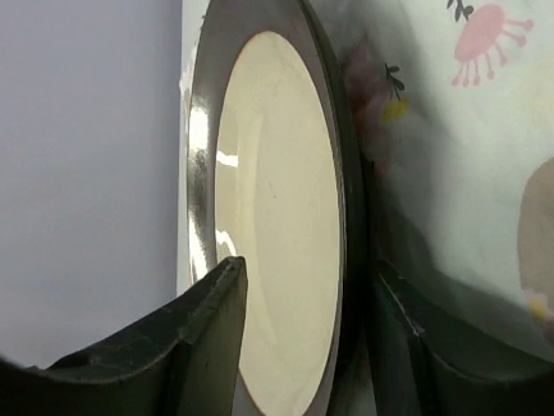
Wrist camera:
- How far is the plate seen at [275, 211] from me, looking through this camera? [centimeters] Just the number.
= 23.8
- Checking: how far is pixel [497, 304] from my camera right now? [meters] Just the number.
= 0.115
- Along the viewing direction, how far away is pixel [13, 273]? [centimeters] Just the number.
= 60.0
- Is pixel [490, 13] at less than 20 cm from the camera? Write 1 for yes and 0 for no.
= 1
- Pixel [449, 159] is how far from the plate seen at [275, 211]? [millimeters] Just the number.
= 119
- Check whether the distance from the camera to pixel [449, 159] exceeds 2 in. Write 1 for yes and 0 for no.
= 1
